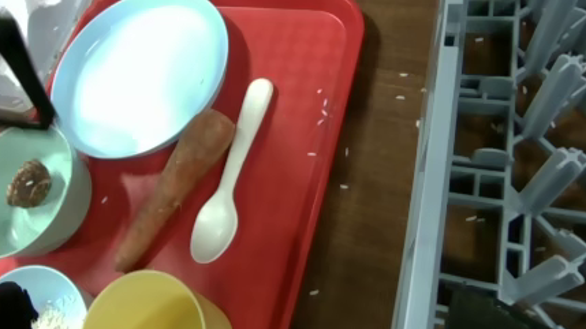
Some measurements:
> How far away from the viewer does pixel (x=130, y=326) sit (cm)? Digits only.
27.1
> Let me know the depth of pixel (x=432, y=270). Give it in cm. Digits only.
20.6
> How far is pixel (x=282, y=52) from where the picture was taken (cm)? Digits only.
38.6
> Please tell me the depth of pixel (x=344, y=183) as seen from the camera. Give it in cm. Digits only.
33.3
> Need depth of pixel (x=478, y=100) from the camera. Give it in cm. Digits only.
31.8
> Tell me the distance from the camera to pixel (x=220, y=154). Give it in cm. Digits only.
34.6
> From where this photo was taken, how far away is pixel (x=478, y=209) (cm)? Digits only.
30.5
